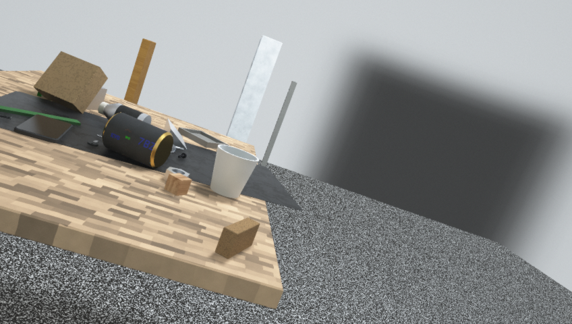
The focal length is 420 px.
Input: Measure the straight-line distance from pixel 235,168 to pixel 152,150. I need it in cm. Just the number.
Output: 15
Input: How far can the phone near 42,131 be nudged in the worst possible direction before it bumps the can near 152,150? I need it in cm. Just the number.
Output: 7
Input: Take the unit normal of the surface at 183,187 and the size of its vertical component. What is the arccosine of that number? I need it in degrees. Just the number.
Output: 90
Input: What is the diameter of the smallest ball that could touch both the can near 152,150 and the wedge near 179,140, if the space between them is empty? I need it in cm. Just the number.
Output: 18
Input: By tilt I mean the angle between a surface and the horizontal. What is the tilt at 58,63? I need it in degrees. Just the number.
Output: 60
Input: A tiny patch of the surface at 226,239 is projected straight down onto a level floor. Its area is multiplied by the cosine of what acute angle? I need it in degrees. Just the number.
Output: 90
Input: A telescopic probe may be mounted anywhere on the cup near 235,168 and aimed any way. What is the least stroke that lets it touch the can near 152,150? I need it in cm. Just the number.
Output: 9
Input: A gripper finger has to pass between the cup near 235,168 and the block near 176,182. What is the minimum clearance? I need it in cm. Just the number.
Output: 7
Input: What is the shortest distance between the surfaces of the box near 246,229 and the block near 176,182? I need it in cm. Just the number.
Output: 15
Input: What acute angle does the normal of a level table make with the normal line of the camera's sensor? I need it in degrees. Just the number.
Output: 81
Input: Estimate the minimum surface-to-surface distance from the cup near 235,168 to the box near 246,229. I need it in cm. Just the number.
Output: 18
